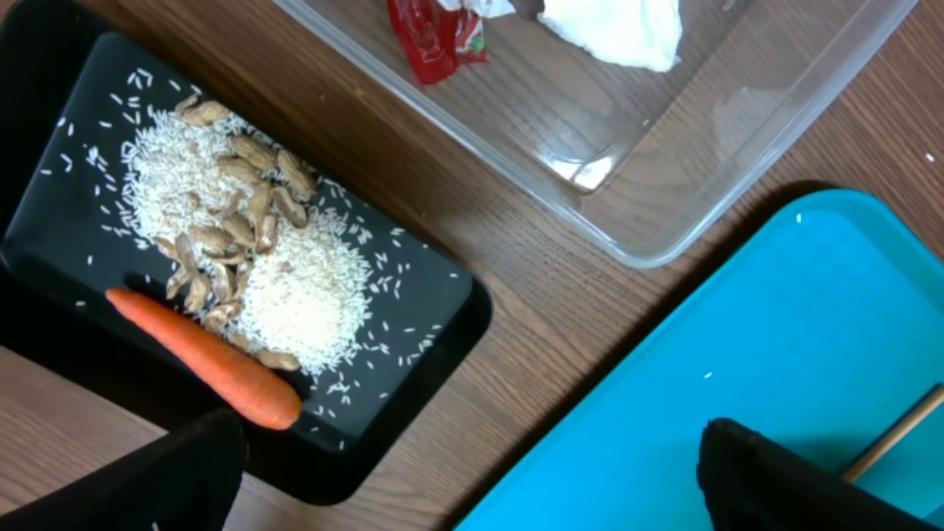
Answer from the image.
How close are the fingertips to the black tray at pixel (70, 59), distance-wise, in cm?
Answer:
29.8 cm
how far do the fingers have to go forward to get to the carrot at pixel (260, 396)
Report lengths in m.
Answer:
0.160 m
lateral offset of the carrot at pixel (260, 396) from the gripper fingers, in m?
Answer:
left 0.132 m
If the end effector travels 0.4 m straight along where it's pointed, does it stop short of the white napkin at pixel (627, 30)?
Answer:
nope
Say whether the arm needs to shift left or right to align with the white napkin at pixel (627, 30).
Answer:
right
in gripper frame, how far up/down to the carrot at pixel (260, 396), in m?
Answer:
down 0.131 m
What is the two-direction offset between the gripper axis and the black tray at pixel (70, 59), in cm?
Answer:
left 21.2 cm and up 6.0 cm
